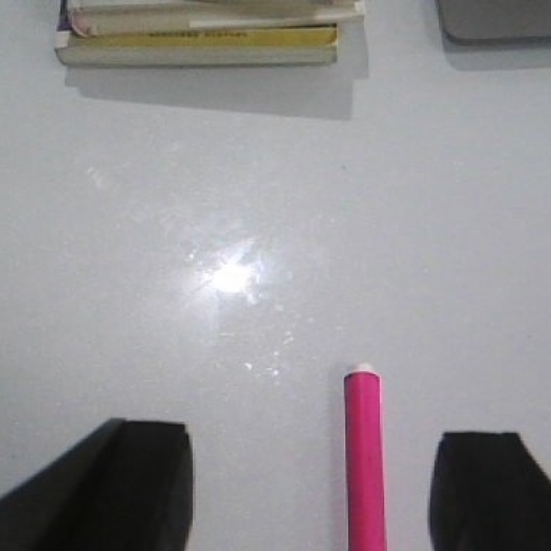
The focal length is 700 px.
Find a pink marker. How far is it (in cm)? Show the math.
Location: (366, 489)
Endpoints: (348, 525), (385, 524)
Apparent size = √((385 - 348)² + (525 - 524)²) = 37 px
Actual size ≈ 1.5 cm
Depth = focal length × actual size / apparent size = 700 × 1.5 / 37 = 28.4 cm
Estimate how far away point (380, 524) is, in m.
0.28
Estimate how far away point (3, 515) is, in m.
0.08
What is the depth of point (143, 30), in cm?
38.2
